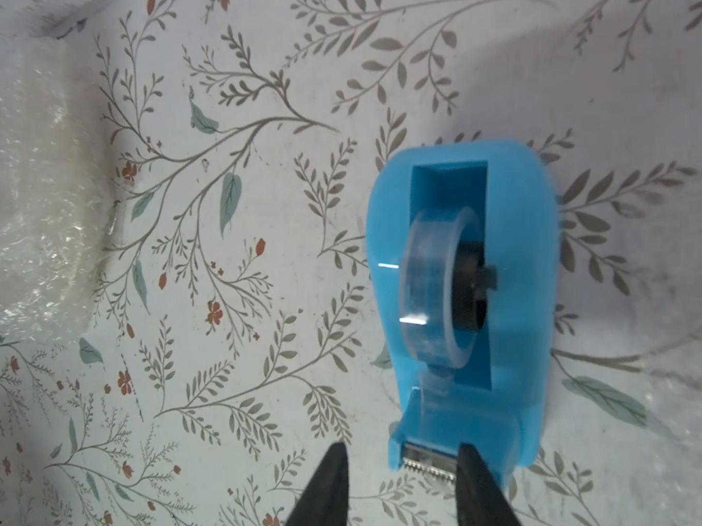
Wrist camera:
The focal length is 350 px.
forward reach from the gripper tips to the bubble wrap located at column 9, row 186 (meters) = 0.128
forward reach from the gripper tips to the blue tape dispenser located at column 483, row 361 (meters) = 0.025
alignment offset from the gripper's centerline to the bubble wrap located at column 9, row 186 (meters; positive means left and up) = +0.222, +0.039
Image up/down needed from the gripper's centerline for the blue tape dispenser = up
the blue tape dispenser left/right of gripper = right
